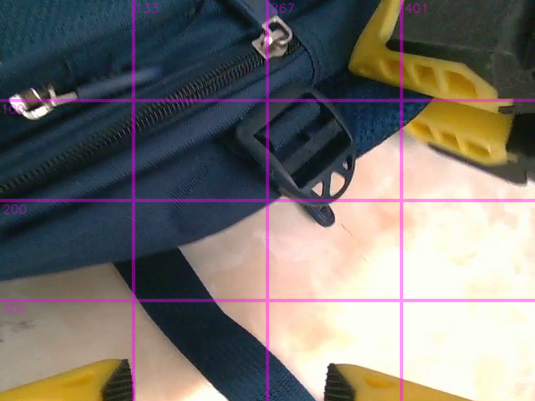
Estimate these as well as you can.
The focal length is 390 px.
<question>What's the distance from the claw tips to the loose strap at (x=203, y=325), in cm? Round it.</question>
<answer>~6 cm</answer>
